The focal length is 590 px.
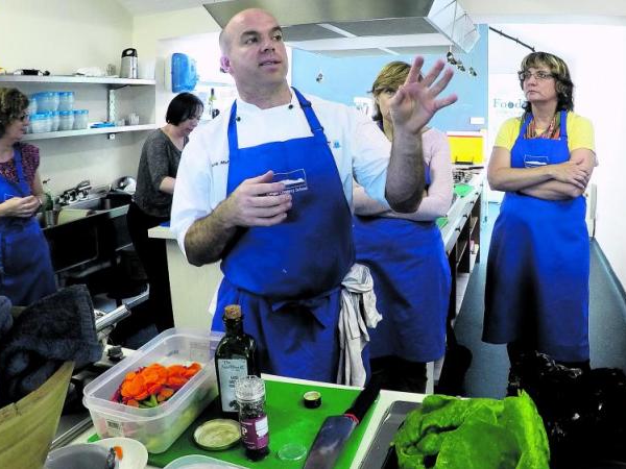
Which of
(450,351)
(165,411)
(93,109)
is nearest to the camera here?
(165,411)

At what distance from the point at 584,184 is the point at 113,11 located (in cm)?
446

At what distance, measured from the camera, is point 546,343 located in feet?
8.50

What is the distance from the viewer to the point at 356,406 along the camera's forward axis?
113 cm

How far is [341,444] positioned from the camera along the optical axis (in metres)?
1.04

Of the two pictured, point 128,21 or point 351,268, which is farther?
point 128,21

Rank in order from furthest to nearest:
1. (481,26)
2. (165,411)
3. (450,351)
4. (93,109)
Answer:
(481,26) → (93,109) → (450,351) → (165,411)

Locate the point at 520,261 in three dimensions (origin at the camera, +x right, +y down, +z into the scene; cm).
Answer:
(93, 12, 257)

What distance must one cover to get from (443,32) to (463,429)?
8.86 ft

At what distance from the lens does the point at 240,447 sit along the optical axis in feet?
3.54

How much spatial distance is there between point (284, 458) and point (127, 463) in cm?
27

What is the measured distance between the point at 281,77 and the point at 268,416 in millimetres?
953

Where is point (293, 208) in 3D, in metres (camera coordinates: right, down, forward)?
(-0.05, -0.07, 1.63)

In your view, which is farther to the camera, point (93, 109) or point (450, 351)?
point (93, 109)

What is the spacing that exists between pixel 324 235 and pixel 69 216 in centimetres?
353

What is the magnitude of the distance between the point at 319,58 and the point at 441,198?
6.89 meters

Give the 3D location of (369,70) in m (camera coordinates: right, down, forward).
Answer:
(0.88, -2.53, 8.99)

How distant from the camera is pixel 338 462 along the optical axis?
3.35ft

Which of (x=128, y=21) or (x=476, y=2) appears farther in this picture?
(x=128, y=21)

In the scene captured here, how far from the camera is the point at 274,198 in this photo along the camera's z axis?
1432 mm

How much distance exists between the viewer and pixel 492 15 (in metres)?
4.32

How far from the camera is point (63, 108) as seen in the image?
15.0 ft

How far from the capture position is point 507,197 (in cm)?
259
